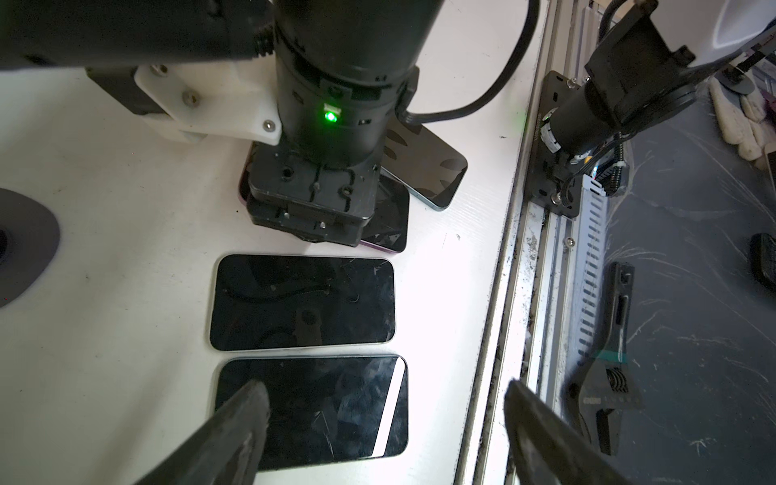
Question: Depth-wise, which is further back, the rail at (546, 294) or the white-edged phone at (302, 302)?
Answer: the rail

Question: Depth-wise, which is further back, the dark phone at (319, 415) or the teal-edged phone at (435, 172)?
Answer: the teal-edged phone

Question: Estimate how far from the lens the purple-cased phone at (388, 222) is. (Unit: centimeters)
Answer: 26.4 cm

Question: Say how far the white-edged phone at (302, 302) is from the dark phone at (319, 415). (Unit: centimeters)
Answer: 8.1 cm

